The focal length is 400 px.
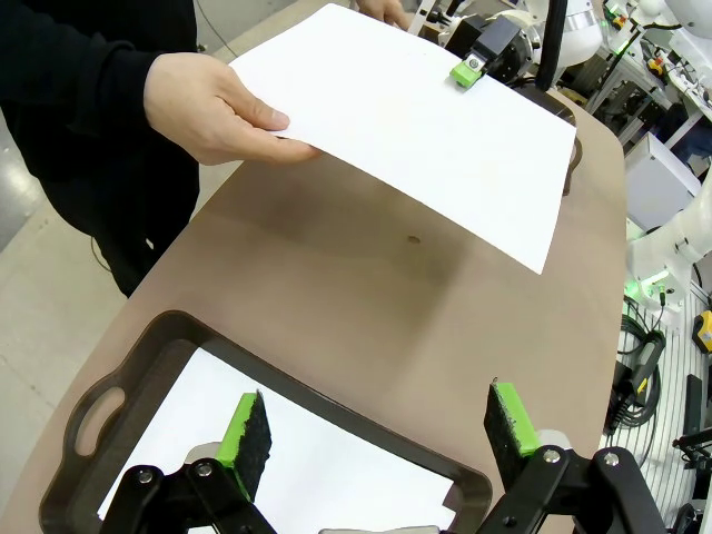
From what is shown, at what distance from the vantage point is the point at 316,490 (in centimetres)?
34.8

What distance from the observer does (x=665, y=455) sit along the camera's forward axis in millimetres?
611

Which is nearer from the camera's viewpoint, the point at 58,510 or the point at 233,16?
the point at 58,510

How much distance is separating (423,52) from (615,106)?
2.547 m

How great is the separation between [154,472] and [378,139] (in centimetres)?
28.0

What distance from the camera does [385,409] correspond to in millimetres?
405

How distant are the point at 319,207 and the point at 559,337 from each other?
0.363 metres

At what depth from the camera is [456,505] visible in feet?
1.207

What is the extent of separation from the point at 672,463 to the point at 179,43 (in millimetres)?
1208

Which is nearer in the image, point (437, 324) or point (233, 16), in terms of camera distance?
point (437, 324)

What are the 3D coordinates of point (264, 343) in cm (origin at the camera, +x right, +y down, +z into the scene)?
(-9.5, 7.7, 40.6)

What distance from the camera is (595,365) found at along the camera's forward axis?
49.1 centimetres

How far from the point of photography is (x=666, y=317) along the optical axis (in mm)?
777

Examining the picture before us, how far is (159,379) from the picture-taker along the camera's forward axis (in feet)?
1.174

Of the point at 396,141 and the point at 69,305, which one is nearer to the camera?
the point at 396,141

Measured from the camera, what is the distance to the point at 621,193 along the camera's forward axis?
27.16 inches

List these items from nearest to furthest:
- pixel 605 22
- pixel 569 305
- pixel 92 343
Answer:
1. pixel 569 305
2. pixel 92 343
3. pixel 605 22

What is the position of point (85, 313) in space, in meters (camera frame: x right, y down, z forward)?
(-0.932, 0.152, 1.162)

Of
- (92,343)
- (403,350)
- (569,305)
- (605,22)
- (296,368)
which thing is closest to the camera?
(296,368)

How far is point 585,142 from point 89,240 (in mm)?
1586

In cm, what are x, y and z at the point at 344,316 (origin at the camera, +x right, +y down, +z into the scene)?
(-1.3, 5.2, 44.0)

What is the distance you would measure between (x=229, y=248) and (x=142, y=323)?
12.9 centimetres

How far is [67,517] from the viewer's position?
269mm
